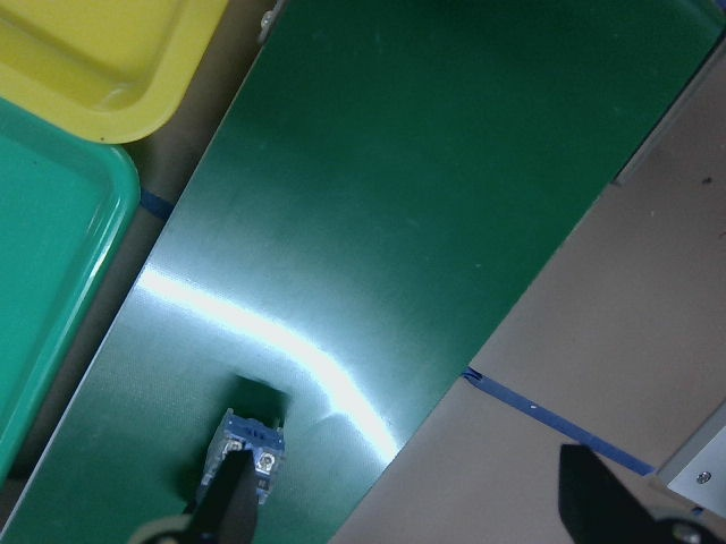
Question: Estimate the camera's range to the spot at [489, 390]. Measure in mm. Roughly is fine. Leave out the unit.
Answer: 341

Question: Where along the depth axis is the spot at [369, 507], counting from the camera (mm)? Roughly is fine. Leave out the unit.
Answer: 369

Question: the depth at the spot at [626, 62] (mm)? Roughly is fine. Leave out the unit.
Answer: 208

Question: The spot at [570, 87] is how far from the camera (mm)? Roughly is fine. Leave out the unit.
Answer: 210

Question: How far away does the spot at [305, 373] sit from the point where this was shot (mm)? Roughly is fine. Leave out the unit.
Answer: 247

